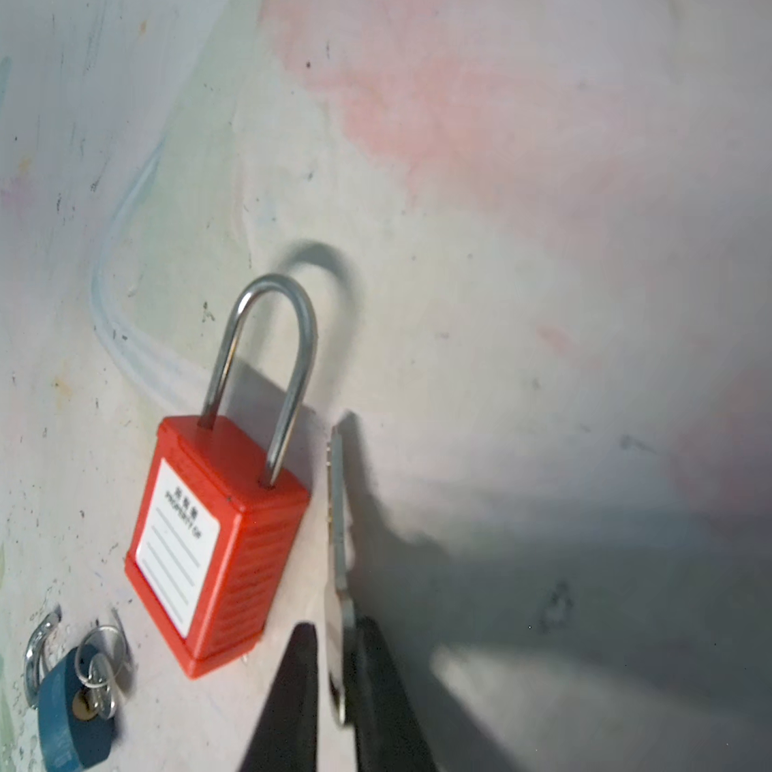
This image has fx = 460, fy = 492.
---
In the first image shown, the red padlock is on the left.
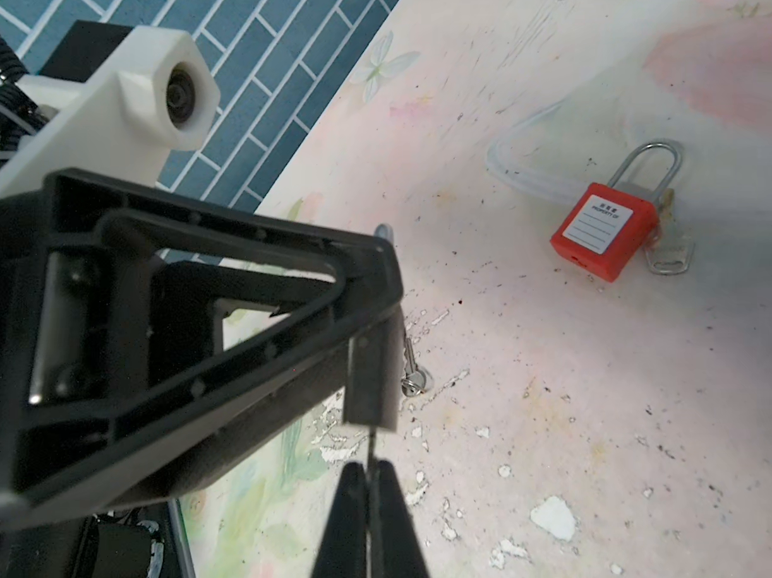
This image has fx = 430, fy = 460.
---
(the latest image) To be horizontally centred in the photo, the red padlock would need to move left.
